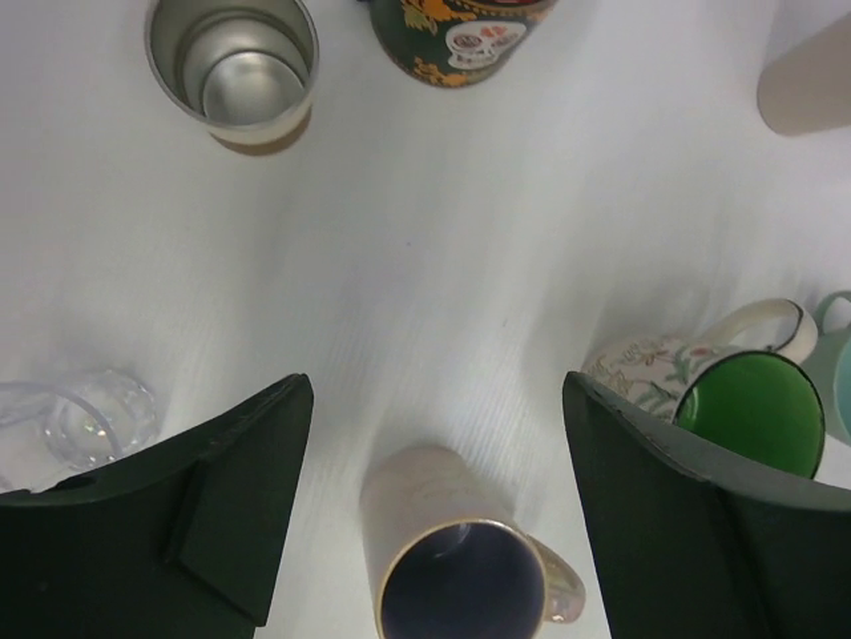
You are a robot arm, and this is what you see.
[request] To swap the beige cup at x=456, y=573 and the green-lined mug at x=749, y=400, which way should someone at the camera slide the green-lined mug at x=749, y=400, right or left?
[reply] Left
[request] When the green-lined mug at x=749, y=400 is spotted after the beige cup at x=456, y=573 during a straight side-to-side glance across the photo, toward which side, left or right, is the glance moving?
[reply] Right
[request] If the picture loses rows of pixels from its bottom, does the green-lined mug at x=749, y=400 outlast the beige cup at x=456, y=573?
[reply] Yes
